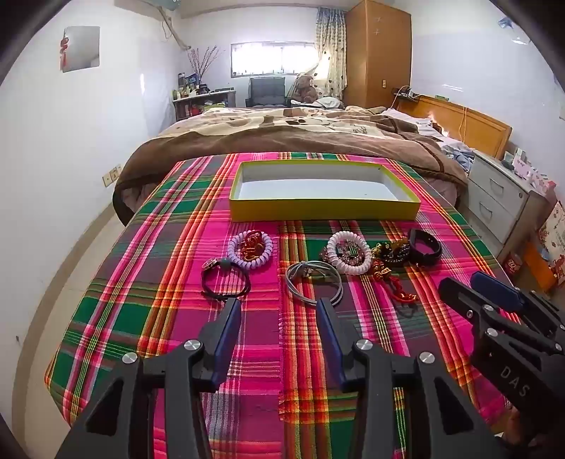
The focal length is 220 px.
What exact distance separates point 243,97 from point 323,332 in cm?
316.7

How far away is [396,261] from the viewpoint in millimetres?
217

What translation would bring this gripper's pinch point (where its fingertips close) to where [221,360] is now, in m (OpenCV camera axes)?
(-0.022, 0.009, -0.057)

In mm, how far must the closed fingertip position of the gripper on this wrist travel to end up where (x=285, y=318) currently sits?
58

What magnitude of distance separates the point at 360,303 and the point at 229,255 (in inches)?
5.65

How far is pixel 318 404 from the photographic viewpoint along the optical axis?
123 millimetres

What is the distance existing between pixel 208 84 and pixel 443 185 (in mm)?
2964

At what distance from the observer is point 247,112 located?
1.411 m

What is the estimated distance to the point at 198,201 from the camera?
0.333 meters

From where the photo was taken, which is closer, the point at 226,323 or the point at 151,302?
the point at 226,323

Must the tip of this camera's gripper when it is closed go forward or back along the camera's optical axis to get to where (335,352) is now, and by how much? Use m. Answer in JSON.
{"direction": "back", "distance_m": 0.055}

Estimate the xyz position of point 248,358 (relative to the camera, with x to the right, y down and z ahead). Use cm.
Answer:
(-2.4, 8.7, 15.3)

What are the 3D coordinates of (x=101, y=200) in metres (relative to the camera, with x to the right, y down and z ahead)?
(-1.305, -0.344, 1.167)

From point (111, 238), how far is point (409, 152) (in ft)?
5.847

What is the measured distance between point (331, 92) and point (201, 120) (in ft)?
7.215

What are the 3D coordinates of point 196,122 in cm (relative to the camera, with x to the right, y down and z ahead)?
(-45.8, -68.1, 98.2)

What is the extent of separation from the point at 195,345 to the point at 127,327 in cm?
15.0

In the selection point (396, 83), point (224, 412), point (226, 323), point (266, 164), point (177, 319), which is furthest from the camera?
point (396, 83)

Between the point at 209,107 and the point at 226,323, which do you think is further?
the point at 209,107

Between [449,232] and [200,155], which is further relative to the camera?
[200,155]

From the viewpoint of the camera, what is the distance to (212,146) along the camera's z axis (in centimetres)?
75.7

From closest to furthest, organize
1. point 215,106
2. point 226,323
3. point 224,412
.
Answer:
point 226,323
point 224,412
point 215,106

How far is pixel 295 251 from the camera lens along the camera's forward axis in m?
0.244

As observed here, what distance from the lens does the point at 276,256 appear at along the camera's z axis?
0.785 ft

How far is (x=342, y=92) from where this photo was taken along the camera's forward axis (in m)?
2.293

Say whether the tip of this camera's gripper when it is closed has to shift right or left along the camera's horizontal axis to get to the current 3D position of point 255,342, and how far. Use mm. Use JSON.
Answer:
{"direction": "left", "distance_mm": 19}

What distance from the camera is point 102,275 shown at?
8.10 inches
